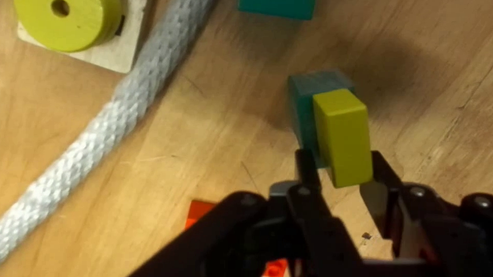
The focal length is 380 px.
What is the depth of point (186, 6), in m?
0.175
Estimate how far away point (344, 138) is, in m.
0.146
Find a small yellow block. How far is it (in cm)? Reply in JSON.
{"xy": [342, 112], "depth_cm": 14.3}
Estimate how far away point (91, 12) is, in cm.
15.6
